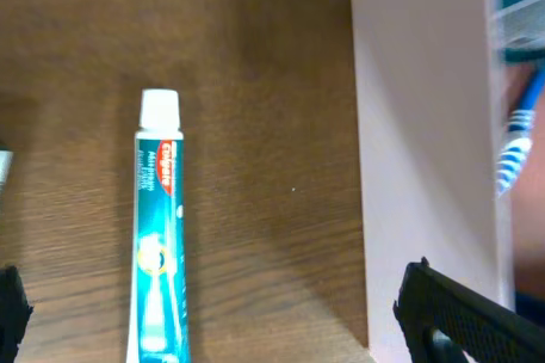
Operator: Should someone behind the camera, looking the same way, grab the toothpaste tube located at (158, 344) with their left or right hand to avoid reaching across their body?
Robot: left
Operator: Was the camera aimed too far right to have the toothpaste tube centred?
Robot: yes
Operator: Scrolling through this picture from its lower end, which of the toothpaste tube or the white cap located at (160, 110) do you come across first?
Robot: the toothpaste tube
